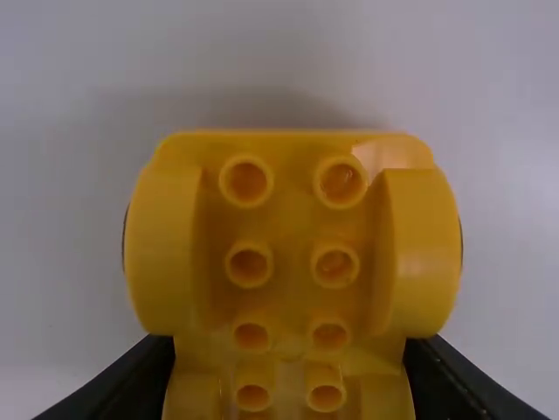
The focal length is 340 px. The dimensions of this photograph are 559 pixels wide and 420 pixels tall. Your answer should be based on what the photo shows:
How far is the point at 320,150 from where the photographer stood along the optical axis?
63mm

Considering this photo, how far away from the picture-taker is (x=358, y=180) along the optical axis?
0.061 meters

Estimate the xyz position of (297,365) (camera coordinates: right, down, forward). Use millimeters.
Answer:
(2, 33, 74)

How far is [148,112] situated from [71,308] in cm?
6.8

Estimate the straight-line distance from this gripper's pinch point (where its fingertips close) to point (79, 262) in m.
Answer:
0.067

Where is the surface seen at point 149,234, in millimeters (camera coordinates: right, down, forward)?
(-24, 4, 60)

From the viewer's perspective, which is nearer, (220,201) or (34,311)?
(220,201)

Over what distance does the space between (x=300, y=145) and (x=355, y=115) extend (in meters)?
0.036

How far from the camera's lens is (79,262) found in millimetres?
104

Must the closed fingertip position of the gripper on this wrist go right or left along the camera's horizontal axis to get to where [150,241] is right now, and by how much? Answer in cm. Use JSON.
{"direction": "left", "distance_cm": 2.5}

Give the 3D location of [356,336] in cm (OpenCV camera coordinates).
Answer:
(1.4, 2.5, 7.0)

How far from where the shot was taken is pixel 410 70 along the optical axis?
89 mm

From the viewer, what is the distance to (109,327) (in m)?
0.111

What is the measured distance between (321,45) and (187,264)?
64 millimetres

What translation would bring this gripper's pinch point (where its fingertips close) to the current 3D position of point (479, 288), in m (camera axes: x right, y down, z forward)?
(0.063, -0.010, 0.016)

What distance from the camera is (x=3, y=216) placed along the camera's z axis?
0.098 meters

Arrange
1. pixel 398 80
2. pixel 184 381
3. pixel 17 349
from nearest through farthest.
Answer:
pixel 184 381 → pixel 398 80 → pixel 17 349

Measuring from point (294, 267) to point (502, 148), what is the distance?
2.84 inches

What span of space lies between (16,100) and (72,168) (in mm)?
21

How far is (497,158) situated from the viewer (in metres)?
0.097

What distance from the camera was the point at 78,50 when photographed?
0.086 meters

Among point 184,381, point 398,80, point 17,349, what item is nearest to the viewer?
point 184,381

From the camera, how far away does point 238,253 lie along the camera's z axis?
6.6 centimetres

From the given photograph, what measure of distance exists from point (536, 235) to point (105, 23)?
0.447ft

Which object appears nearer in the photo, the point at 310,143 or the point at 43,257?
the point at 310,143

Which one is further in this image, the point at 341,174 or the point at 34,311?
the point at 34,311

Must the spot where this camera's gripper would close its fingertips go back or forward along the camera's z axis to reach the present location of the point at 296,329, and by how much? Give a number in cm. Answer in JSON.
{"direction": "back", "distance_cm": 2.4}
